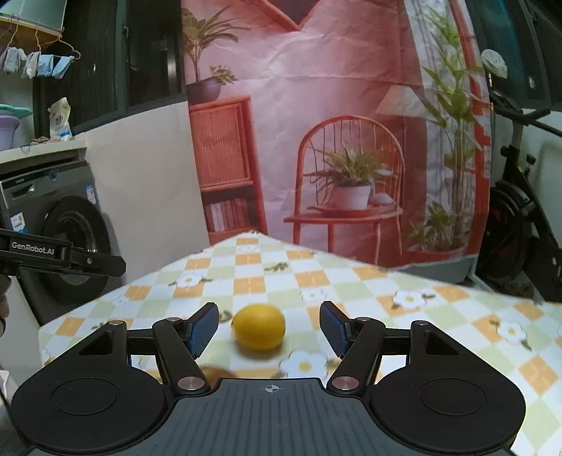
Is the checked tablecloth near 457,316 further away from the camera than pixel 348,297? No
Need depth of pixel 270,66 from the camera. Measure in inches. Roughly 27.9 in.
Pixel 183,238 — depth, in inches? I'd estimate 48.4 in.
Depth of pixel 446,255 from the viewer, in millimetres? 977 mm or so.
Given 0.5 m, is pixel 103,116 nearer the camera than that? No
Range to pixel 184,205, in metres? Maybe 1.172 m.
